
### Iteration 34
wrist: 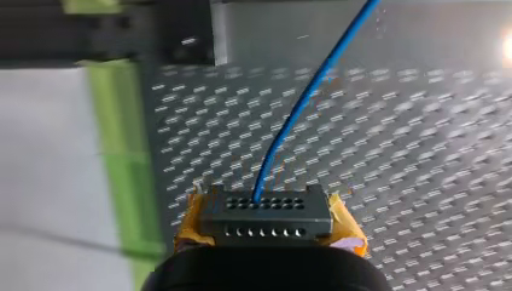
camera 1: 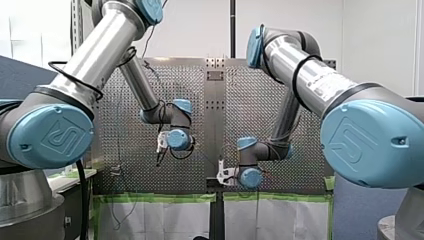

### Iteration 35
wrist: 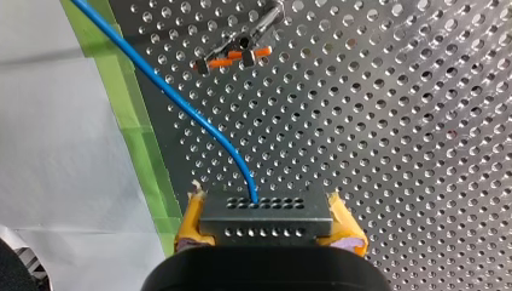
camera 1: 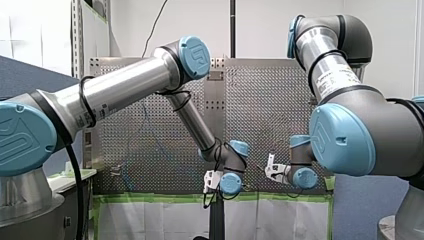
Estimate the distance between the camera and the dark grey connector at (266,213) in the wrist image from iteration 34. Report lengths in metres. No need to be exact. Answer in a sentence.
The dark grey connector at (266,213) in the wrist image from iteration 34 sits about 0.12 meters away.

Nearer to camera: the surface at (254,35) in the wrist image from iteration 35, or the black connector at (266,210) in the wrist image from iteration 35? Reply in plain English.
The black connector at (266,210) in the wrist image from iteration 35, by the look of it.

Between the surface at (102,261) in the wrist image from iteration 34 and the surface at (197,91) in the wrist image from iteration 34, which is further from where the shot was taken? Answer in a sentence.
The more distant is the surface at (102,261) in the wrist image from iteration 34.

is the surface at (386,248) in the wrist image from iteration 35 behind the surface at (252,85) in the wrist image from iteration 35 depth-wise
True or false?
true

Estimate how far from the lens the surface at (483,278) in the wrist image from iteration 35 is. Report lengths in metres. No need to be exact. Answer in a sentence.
Its depth is about 0.42 meters.

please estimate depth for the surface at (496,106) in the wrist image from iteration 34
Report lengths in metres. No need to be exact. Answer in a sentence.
It's 0.27 meters away.

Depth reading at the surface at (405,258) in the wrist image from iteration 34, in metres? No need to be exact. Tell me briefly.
Around 0.33 meters.

